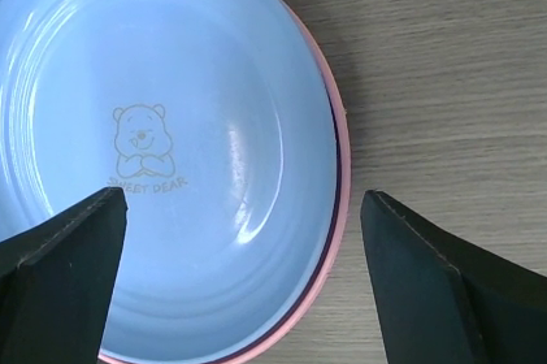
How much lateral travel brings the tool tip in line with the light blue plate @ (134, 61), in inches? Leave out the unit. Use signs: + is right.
-2.1
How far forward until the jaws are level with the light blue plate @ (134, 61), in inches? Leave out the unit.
4.0
